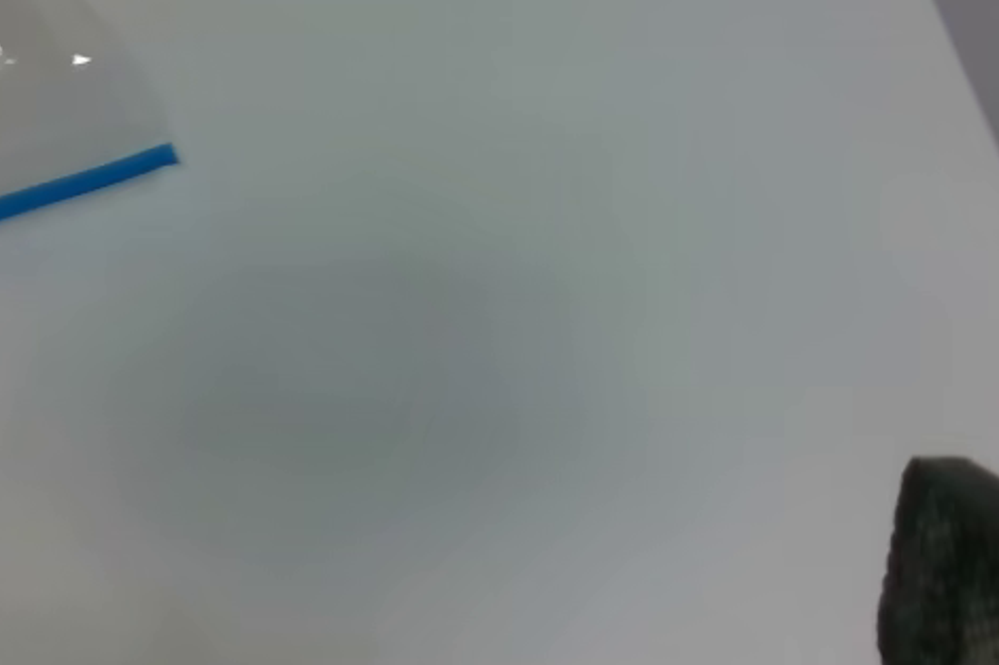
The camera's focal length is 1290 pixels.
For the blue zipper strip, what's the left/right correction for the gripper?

Left 5.0 inches

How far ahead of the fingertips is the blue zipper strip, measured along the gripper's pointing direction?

Around 14.4 inches

